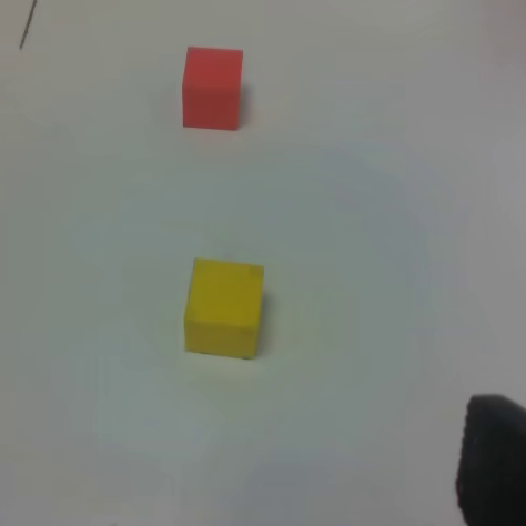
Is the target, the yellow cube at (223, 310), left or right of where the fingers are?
right
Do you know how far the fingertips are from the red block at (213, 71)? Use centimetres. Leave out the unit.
39.3
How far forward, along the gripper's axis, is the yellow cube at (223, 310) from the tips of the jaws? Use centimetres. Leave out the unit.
22.6
